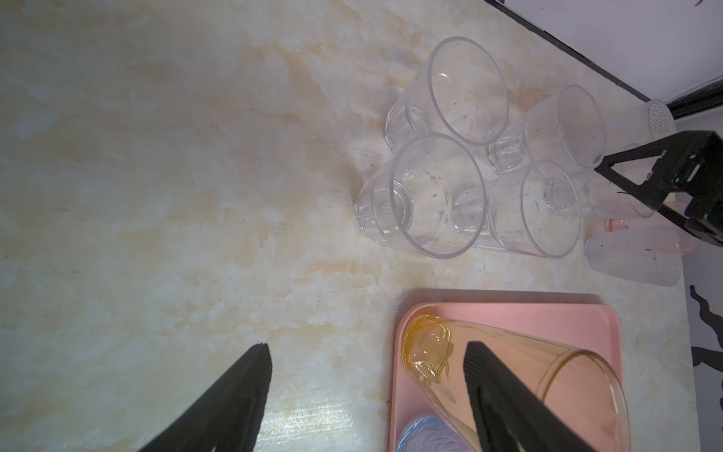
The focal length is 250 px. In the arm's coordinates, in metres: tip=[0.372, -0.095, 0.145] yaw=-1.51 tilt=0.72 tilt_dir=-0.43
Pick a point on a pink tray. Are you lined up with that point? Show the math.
Pink tray: at (581, 325)
Where the gripper would land if lowered straight down: (303, 302)
Offset right in the image ≈ 0.392 m
Offset up in the image ≈ -0.055 m
Image right, in the arm's axes = (cos(yaw), sin(yaw)) = (cos(-1.51), sin(-1.51)) = (0.061, -0.998)
Image up, in the arm's axes = (-sin(yaw), cos(yaw)) = (0.998, 0.061)
Move = offset right × image right + offset up × image up = 0.392 × (0.061, -0.998) + (-0.055) × (0.998, 0.061) = (-0.031, -0.395) m
Goal = tip + move = (0.372, -0.095) + (-0.031, -0.395) = (0.341, -0.490) m
Length of the move = √((-0.031)² + (-0.395)²) = 0.396 m
Lined up (within 0.02 m)? 0.396 ≥ 0.02, so no
